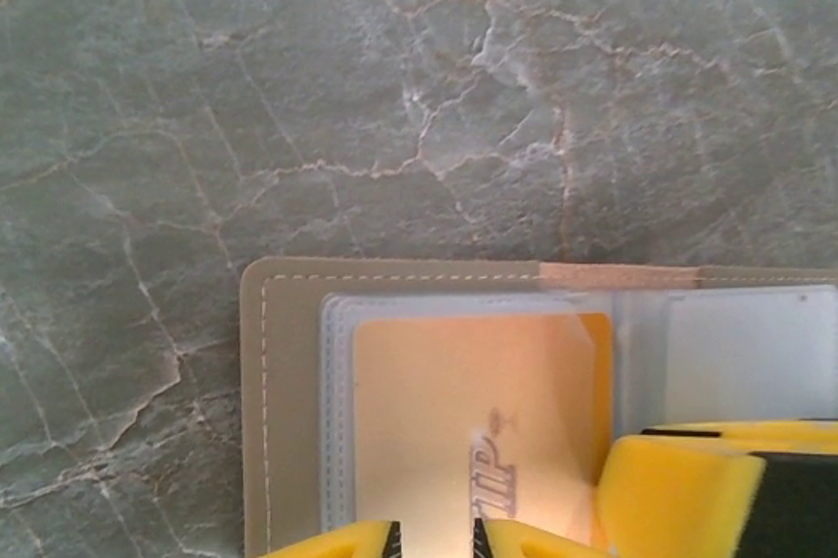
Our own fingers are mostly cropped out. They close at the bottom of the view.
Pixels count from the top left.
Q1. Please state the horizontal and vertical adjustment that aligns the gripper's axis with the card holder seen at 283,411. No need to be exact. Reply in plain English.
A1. To center the card holder seen at 283,411 on the tool axis, the gripper moves 1 inch left and 0 inches up.

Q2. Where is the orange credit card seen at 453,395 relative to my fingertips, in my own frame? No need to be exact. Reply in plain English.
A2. The fingertips will meet the orange credit card seen at 453,395 after a gripper-frame move of 0 inches right, 0 inches up and 1 inch forward.

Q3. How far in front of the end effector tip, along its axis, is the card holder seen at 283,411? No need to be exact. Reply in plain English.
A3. The approach-axis offset between the TCP and the card holder seen at 283,411 is 1 inch.

